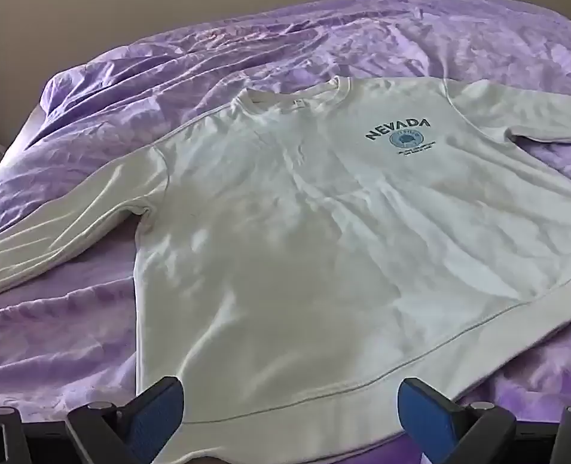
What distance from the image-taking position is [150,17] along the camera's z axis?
182.1 cm

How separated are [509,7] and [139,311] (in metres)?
1.323

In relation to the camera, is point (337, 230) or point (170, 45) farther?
point (170, 45)

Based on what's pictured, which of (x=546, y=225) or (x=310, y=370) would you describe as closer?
(x=310, y=370)

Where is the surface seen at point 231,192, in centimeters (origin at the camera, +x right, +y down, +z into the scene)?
(-6.4, -4.7, 52.9)

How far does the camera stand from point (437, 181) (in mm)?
483

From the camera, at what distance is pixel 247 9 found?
6.211ft

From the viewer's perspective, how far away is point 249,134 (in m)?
0.637

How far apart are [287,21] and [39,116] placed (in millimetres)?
814

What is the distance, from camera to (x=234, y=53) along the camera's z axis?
3.114ft

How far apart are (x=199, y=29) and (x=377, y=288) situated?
42.94 inches

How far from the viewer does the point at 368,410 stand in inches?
9.99

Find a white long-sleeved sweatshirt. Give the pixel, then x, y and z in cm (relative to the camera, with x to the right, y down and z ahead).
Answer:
[318,250], at (3.1, 1.8, 42.0)

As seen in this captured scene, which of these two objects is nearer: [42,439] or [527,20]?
[42,439]

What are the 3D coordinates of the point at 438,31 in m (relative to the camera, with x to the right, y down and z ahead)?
(0.360, -0.485, 0.949)

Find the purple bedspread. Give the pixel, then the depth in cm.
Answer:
(36, 346), 34.1 cm

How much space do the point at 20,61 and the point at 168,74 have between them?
1.430m

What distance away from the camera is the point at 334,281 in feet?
1.261

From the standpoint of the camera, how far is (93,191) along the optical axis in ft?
1.882
